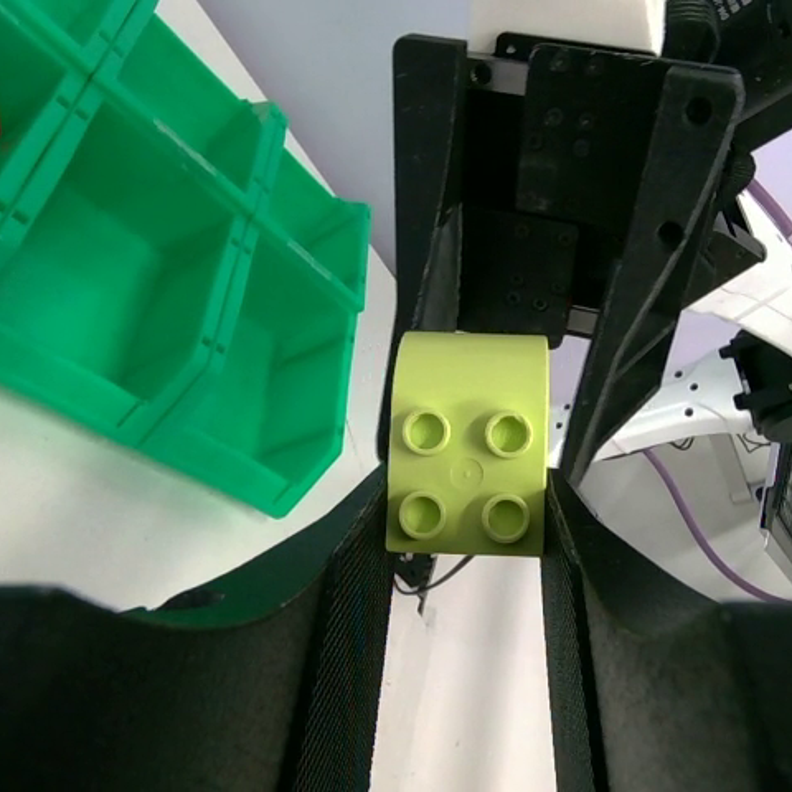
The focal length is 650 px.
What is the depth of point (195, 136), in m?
0.547
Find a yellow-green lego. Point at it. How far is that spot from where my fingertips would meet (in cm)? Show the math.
Where the fingertips would meet: at (468, 477), depth ≈ 14.9 cm
Yellow-green lego: at (469, 403), depth ≈ 12.7 cm
Forward = object depth − fingertip depth = 12.7 − 14.9 = -2.2 cm
Right of the fingertips ≈ 0.1 cm
Down from the fingertips ≈ -1.7 cm
Straight-line distance = √(forward² + right² + down²) = √((-2.2)² + 0.1² + (-1.7)²) = 2.8 cm
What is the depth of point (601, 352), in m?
0.179
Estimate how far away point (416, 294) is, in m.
0.180
